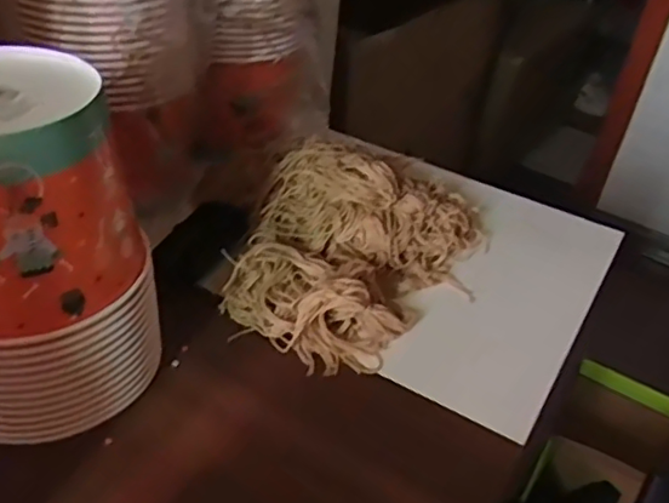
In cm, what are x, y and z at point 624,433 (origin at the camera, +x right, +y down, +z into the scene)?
(38.1, 23.9, 90.5)

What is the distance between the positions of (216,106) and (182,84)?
0.468 feet

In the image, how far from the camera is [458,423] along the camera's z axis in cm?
53.9

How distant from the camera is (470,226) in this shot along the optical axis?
0.714 m

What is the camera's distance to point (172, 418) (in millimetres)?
510

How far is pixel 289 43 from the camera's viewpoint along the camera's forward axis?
0.732 m

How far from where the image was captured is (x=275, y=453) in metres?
0.483

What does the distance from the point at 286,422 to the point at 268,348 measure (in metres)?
0.089

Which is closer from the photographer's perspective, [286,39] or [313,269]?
[313,269]

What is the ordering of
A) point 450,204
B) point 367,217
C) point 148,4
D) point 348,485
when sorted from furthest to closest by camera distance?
point 450,204, point 367,217, point 148,4, point 348,485

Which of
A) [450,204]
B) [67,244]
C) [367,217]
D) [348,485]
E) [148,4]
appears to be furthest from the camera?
[450,204]

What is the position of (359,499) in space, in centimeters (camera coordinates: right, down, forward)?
(1.7, 16.9, 46.9)

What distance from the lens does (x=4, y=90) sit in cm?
42.8

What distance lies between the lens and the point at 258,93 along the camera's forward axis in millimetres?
762

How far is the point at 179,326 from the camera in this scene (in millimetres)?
581

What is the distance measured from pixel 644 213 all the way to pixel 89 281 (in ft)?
8.357

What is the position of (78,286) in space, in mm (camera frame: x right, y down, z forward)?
(-161, 22, 433)

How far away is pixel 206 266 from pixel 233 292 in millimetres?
57

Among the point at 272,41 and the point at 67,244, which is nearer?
the point at 67,244

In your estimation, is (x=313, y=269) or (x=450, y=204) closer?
(x=313, y=269)

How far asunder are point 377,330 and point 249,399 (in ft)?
0.418

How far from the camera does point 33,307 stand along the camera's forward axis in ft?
1.390

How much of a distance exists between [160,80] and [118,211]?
0.627 ft
